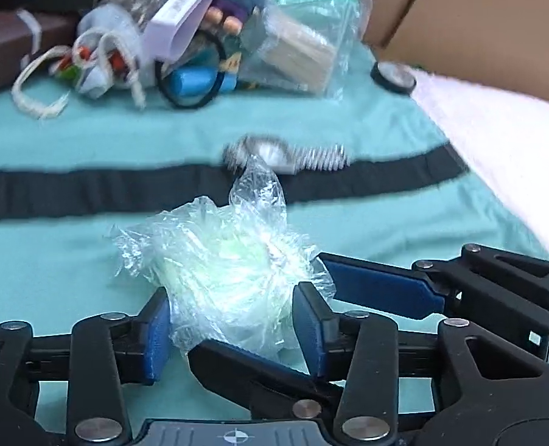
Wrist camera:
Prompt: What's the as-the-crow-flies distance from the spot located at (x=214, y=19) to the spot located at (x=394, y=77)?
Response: ~0.187m

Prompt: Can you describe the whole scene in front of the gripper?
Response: Black gripper fingers are positioned around a crumpled clear plastic bundle with a pale green tint. Behind it lies a silvery metal item with a band, and farther back is a clutter of small items including a clear plastic bag and a black loop. A small round dark object sits near the edge of the cloth.

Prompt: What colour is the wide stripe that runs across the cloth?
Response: The wide stripe is black.

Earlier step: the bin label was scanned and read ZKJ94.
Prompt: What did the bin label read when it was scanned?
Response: It read ZKJ94.

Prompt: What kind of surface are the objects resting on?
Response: They are resting on a teal fabric surface.

